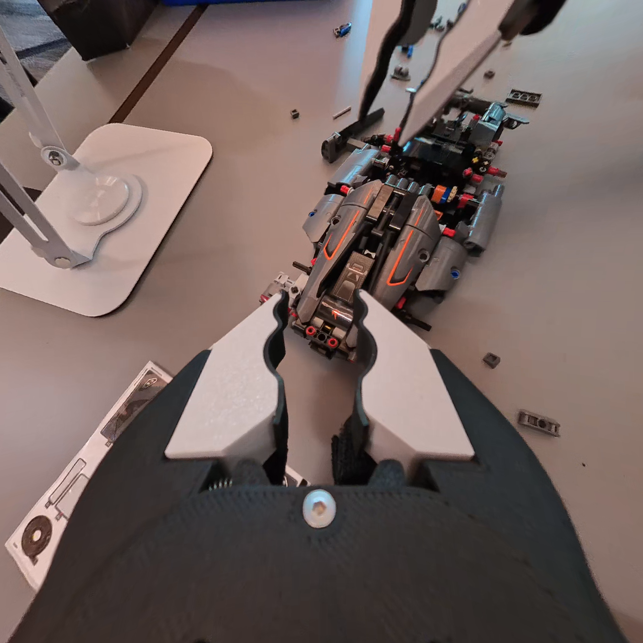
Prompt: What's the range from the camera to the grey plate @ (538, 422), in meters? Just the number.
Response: 0.180

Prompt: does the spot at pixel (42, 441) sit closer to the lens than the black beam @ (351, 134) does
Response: yes

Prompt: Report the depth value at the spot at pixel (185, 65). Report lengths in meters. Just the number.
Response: 0.361

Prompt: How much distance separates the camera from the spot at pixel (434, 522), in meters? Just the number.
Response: 0.047

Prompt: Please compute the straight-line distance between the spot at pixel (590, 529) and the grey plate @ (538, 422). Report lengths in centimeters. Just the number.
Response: 6.2

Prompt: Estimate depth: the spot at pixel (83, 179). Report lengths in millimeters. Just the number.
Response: 295

